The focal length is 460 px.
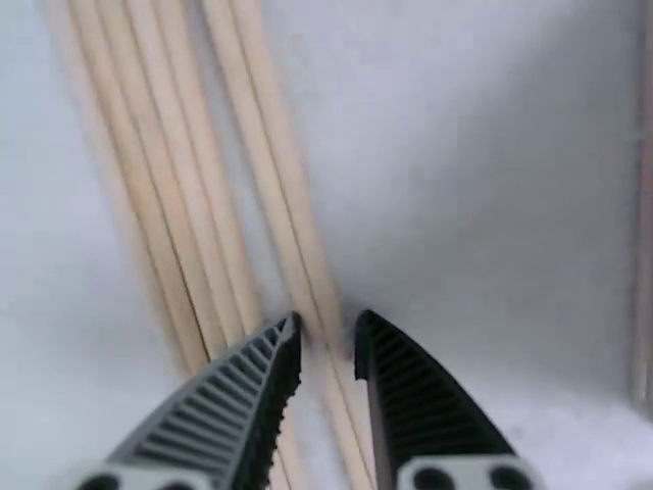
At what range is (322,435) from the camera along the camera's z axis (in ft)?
0.462

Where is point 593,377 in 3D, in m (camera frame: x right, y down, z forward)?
(0.076, 0.037, 0.128)

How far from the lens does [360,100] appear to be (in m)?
0.103

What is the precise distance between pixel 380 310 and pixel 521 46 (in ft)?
0.227

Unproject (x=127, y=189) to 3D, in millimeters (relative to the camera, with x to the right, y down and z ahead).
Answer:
(-45, -12, 111)

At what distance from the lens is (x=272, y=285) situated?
0.406ft

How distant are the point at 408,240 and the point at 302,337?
4.0cm

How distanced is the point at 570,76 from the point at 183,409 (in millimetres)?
108

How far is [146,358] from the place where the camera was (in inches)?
5.18

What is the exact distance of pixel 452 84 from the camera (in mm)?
101

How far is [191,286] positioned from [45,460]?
81mm

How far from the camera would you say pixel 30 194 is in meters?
0.112

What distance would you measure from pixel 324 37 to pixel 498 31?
1.42 inches

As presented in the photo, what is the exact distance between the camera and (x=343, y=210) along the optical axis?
113mm

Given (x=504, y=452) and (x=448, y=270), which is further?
(x=448, y=270)

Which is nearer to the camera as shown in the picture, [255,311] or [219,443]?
[219,443]

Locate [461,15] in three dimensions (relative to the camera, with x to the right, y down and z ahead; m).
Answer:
(0.030, -0.046, 0.096)

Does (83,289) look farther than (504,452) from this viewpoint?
Yes

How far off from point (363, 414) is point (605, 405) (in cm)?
6.9

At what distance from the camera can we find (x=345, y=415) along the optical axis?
0.136 metres

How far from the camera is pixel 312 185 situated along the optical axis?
0.363 feet
